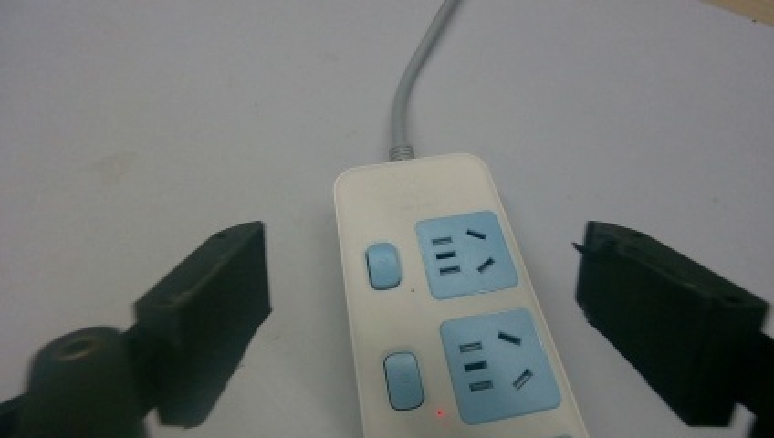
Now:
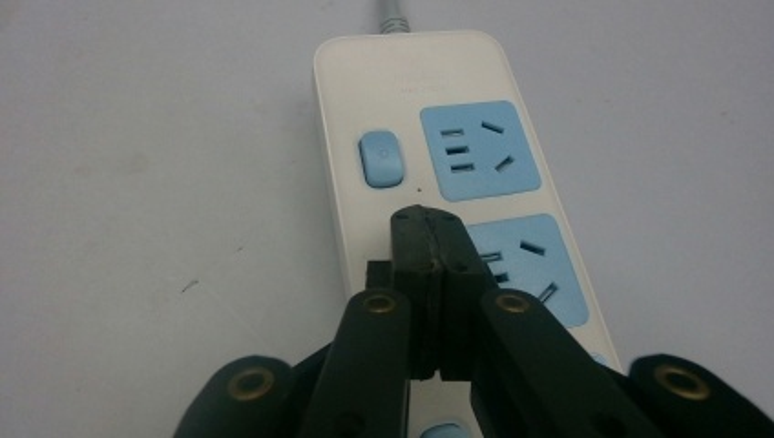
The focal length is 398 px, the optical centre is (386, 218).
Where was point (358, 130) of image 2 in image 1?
[365, 243]
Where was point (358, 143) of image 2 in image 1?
[365, 253]
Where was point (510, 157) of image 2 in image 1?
[491, 259]
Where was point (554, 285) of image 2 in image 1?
[529, 371]
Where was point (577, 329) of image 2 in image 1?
[553, 411]
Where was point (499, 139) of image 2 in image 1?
[482, 244]
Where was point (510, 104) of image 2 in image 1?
[492, 214]
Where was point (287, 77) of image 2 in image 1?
[318, 194]
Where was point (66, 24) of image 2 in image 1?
[162, 166]
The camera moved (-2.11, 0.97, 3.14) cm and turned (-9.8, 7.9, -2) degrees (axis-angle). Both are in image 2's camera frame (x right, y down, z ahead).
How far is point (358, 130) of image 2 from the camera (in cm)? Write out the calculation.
In image 1: (365, 243)
Lens distortion: small
Corrected for the turn = (365, 243) rotated by (9.8, -7.9, 2) degrees = (309, 173)
Shift in x = 309 − 358 = -49 px
Pixels from centre = 309 − 386 = -77 px
Depth = (focal length × move right − pixels from centre × move ahead) ÷ shift = (398 × (-2.11) − (-77) × 3.14) ÷ (-49) = (-839.78 − (-241.78)) ÷ (-49) = -598 ÷ (-49) = 12.2 cm
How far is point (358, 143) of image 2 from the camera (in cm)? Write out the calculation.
In image 1: (365, 253)
Lens distortion: small
Corrected for the turn = (365, 253) rotated by (9.8, -7.9, 2) degrees = (309, 183)
Shift in x = 309 − 358 = -49 px
Pixels from centre = 309 − 386 = -77 px
Depth = (focal length × move right − pixels from centre × move ahead) ÷ shift = (398 × (-2.11) − (-77) × 3.14) ÷ (-49) = (-839.78 − (-241.78)) ÷ (-49) = -598 ÷ (-49) = 12.2 cm
